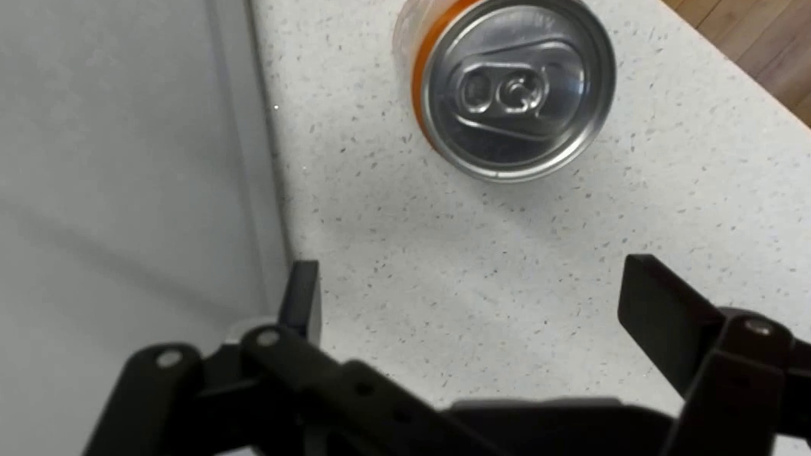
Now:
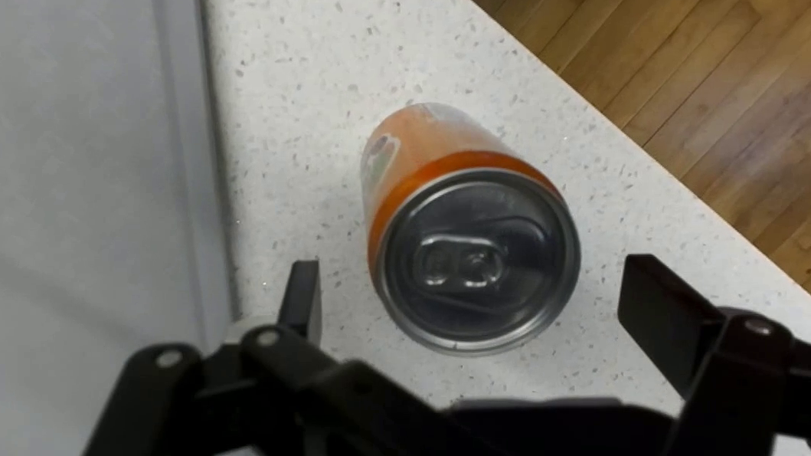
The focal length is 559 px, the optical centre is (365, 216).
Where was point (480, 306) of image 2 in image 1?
[521, 134]
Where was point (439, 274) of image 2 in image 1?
[480, 102]
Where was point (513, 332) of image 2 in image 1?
[555, 158]
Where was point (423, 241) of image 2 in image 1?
[465, 69]
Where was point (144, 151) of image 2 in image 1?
[182, 38]
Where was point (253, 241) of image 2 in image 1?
[291, 125]
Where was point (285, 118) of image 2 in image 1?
out of view
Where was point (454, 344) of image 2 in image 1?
[496, 174]
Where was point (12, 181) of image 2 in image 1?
[61, 75]
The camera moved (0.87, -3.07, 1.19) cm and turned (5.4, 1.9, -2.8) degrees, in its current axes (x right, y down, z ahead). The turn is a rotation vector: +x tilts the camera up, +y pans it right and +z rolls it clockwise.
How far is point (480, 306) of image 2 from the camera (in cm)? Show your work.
Match in image 1: (521, 134)
Lens distortion: small
Without the rotation = (521, 134) rotated by (-5.4, -1.9, 2.8) degrees = (502, 195)
Parallax in y = 195 - 306 = -111 px
Pixels from centre = 195 - 216 = -21 px
Depth = (focal length * move down - pixels from centre * move ahead) / parallax = (559 * (-3.07) - (-21) * 1.19) / (-111) = (-1716.13 - (-24.99)) / (-111) = -1691.14 / (-111) = 15.2 cm
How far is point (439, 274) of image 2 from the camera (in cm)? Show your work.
Match in image 1: (480, 102)
Lens distortion: small
Without the rotation = (480, 102) rotated by (-5.4, -1.9, 2.8) degrees = (463, 162)
Parallax in y = 162 - 274 = -112 px
Pixels from centre = 162 - 216 = -54 px
Depth = (focal length * move down - pixels from centre * move ahead) / parallax = (559 * (-3.07) - (-54) * 1.19) / (-112) = (-1716.13 - (-64.26)) / (-112) = -1651.87 / (-112) = 14.7 cm
